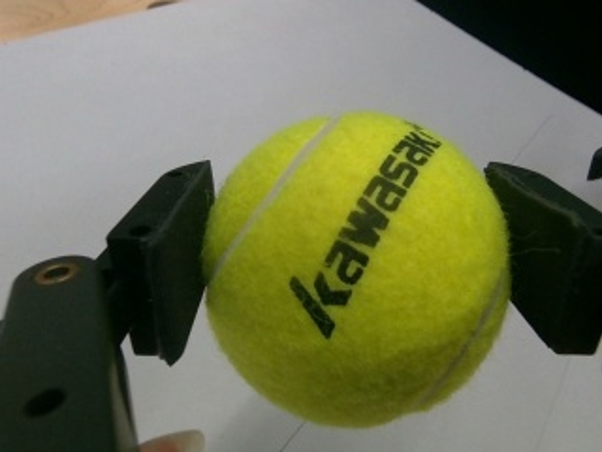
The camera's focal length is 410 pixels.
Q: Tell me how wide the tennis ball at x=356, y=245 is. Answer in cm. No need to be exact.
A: 6 cm, roughly.
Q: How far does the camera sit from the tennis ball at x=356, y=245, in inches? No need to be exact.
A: About 3 in from the camera.
